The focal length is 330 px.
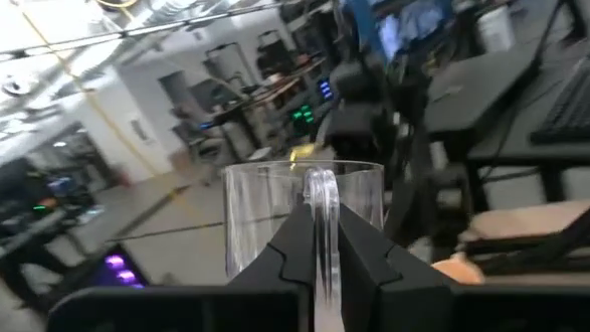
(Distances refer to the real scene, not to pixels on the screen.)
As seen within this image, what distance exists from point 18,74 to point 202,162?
248.8 cm

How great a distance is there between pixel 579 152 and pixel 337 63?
66.9 centimetres

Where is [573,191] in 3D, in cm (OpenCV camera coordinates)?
(57.5, 5.3, 67.1)

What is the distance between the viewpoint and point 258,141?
517.3 centimetres

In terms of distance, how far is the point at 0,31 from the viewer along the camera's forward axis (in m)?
3.180

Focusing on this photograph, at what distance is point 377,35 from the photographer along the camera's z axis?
93.9 centimetres

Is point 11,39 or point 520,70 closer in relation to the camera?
point 520,70

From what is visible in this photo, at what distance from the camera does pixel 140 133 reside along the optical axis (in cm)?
477.8

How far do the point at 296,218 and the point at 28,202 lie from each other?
2.914m

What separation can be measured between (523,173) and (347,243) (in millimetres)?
811

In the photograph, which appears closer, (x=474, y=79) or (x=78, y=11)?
(x=474, y=79)

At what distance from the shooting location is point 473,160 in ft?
2.549

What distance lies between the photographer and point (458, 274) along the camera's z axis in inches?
18.85

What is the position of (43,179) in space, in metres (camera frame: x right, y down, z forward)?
(-1.849, 0.100, 2.348)

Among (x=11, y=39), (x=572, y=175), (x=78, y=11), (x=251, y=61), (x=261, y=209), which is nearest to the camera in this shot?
(x=261, y=209)

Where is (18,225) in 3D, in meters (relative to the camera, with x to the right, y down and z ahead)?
(-1.940, 0.420, 2.239)

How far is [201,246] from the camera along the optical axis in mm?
3273

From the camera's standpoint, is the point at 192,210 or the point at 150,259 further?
the point at 192,210

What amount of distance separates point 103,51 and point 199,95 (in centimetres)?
136.3

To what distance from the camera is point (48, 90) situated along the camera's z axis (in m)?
3.772

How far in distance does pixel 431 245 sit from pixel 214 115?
456.5 centimetres

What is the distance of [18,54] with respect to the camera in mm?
3382

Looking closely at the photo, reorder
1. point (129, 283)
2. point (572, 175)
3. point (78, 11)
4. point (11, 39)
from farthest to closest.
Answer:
point (78, 11), point (11, 39), point (129, 283), point (572, 175)
